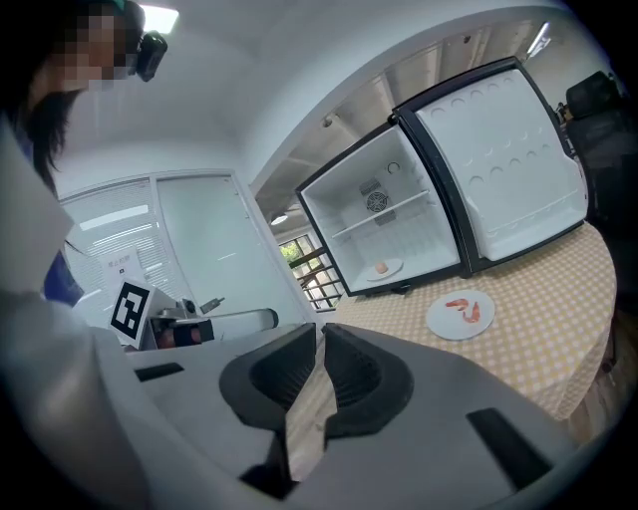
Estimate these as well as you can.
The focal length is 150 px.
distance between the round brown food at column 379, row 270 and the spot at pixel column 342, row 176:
37.6 centimetres
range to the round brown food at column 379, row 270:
53.6 centimetres
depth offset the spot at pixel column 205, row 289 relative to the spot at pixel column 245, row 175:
-77.2 centimetres
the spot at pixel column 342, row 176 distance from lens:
52.8 centimetres
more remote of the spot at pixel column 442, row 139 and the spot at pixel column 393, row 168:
the spot at pixel column 393, row 168
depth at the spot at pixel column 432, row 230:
51.6 centimetres
